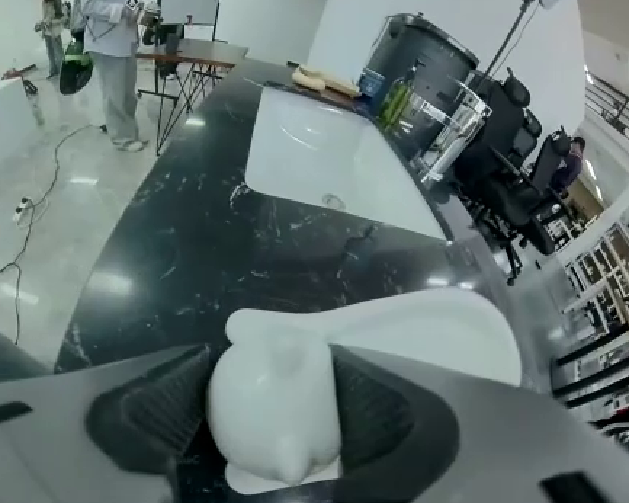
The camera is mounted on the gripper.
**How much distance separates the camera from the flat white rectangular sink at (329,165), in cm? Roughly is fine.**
Its depth is about 31 centimetres.

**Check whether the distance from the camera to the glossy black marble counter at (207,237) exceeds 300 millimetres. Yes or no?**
No.

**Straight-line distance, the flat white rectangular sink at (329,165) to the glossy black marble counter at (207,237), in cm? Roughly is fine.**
~22 centimetres

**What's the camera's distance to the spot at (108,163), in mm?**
The spot at (108,163) sits about 1094 millimetres away.

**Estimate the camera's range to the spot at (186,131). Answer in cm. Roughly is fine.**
The depth is 22 centimetres.

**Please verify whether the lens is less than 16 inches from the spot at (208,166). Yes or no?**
Yes.

